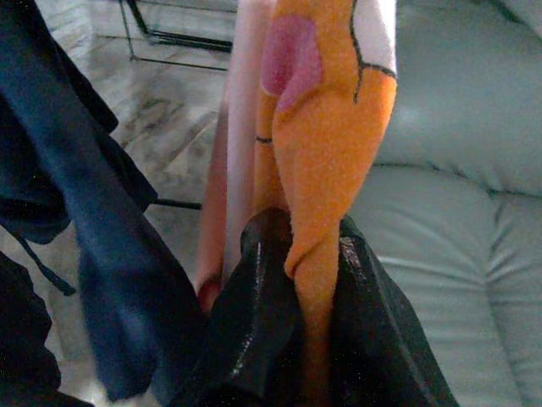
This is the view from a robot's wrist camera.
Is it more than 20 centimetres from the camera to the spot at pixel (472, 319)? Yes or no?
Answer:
Yes
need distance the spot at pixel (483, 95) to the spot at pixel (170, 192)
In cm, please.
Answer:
71.7
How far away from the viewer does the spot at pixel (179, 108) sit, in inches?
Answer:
43.1
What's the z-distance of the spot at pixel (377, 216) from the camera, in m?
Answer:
0.427
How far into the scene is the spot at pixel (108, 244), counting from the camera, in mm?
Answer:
100
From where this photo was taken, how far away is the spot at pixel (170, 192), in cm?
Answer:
89.3
